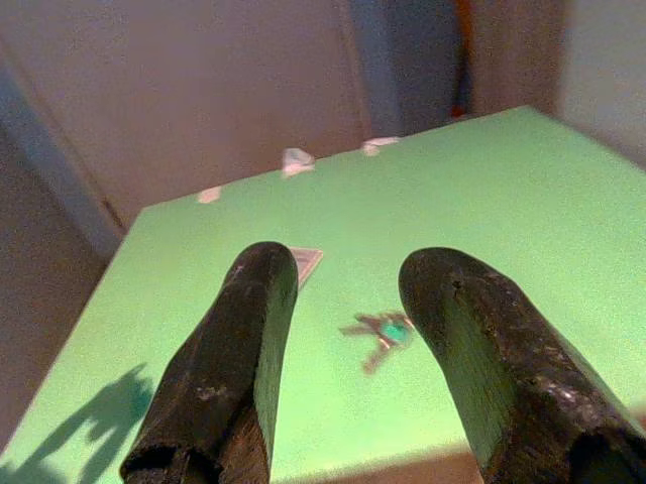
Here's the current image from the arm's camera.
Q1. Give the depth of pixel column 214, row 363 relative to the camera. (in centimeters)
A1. Pixel column 214, row 363 sits about 6.0 centimeters away.

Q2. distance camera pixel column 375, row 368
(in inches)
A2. Somewhere near 12.0 inches.

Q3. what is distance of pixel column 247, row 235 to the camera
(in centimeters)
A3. Pixel column 247, row 235 sits about 50.8 centimeters away.

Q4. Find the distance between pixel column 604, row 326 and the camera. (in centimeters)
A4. The camera is 28.9 centimeters from pixel column 604, row 326.

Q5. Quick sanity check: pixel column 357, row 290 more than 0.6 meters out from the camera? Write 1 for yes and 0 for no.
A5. 0

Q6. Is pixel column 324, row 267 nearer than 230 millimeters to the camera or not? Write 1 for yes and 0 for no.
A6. 0

